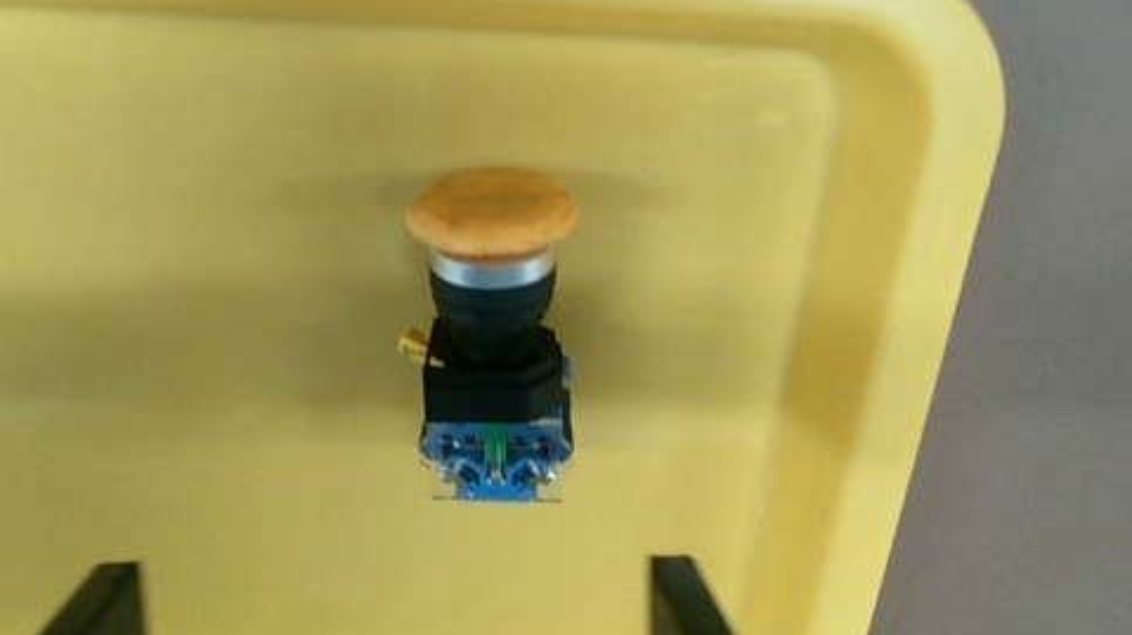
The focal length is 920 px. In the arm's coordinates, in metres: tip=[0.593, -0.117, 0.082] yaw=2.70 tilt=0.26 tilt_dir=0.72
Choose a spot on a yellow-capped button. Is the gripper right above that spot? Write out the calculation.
Yellow-capped button: at (490, 326)
Where the gripper would land: (432, 423)
Error right in the image ≈ 0.014 m
Error up in the image ≈ 0.024 m
Image right, in the arm's axes = (cos(yaw), sin(yaw)) = (cos(2.70), sin(2.70)) = (-0.904, 0.427)
Image up, in the arm's axes = (-sin(yaw), cos(yaw)) = (-0.427, -0.904)
Move = error right * image right + error up * image up = 0.014 * (-0.904, 0.427) + 0.024 * (-0.427, -0.904) = (-0.023, -0.016) m
Goal = tip + move = (0.593, -0.117) + (-0.023, -0.016) = (0.570, -0.133) m
Distance to move = sqrt((-0.023)^2 + (-0.016)^2) = 0.028 m
Lined up (within 0.02 m)? 0.028 >= 0.02, so no
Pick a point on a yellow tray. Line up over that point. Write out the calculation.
Yellow tray: at (53, 293)
Where the gripper would land: (432, 423)
Error right in the image ≈ -0.105 m
Error up in the image ≈ 0.017 m
Image right, in the arm's axes = (cos(yaw), sin(yaw)) = (cos(2.70), sin(2.70)) = (-0.904, 0.427)
Image up, in the arm's axes = (-sin(yaw), cos(yaw)) = (-0.427, -0.904)
Move = error right * image right + error up * image up = -0.105 * (-0.904, 0.427) + 0.017 * (-0.427, -0.904) = (0.088, -0.060) m
Goal = tip + move = (0.593, -0.117) + (0.088, -0.060) = (0.681, -0.177) m
Distance to move = sqrt(0.088^2 + (-0.060)^2) = 0.107 m
Lined up already (within 0.02 m)? 0.107 >= 0.02, so no
